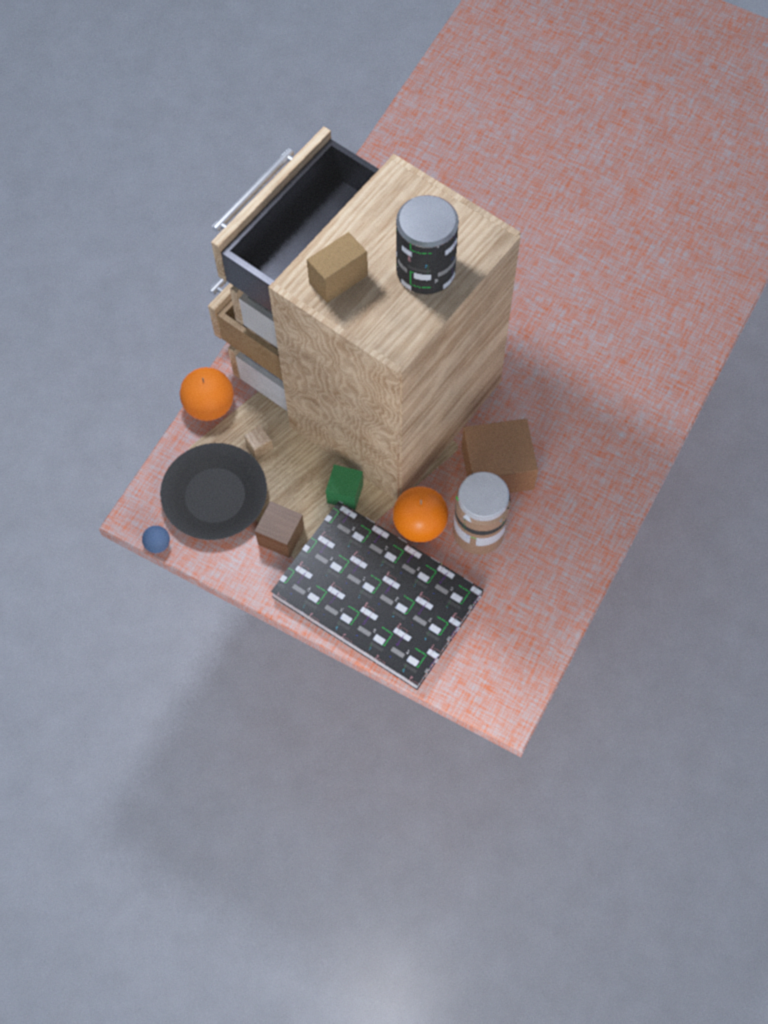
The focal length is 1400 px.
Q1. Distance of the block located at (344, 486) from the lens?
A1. 6.5 ft.

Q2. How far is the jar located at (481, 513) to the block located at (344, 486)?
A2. 0.7 ft.

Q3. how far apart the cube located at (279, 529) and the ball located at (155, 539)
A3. 0.6 ft.

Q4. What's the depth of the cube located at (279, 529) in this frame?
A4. 6.4 ft.

